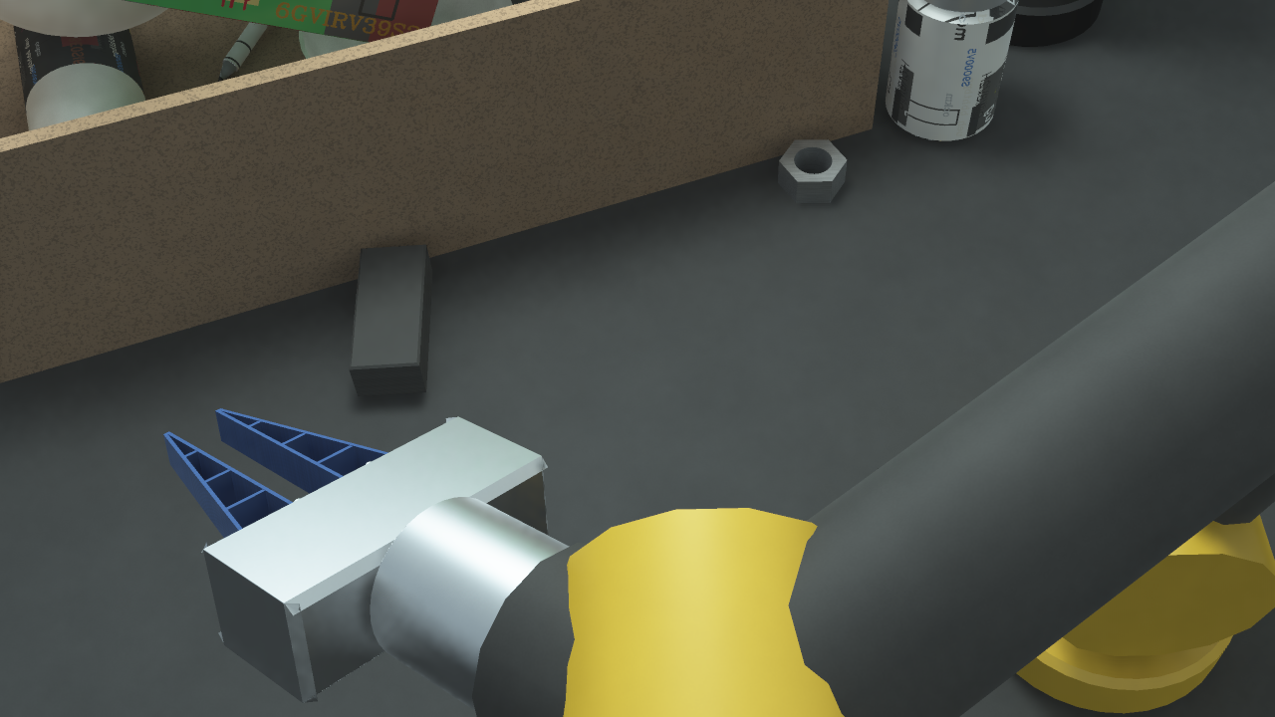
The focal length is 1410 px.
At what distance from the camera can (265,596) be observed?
0.478 metres

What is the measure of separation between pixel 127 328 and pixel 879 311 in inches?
18.15

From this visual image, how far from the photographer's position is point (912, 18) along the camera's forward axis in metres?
0.888

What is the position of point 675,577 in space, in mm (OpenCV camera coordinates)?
(11, 64, 416)

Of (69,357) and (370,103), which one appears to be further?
(69,357)

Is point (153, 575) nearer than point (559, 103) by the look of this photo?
Yes

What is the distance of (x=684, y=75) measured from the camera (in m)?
0.867

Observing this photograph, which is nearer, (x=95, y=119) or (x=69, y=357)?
(x=95, y=119)

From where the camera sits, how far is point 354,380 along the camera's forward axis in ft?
2.721

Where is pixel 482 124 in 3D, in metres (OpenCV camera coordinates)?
(-0.092, -0.139, 0.840)

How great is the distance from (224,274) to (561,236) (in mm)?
212

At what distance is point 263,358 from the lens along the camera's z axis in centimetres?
86.4

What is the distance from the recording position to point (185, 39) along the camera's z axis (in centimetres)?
104.6

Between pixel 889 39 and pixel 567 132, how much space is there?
0.288 metres

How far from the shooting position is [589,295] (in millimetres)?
885

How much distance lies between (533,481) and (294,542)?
9.3 cm

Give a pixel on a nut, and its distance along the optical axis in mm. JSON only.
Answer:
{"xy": [812, 159], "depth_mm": 938}

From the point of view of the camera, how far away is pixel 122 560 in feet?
2.561
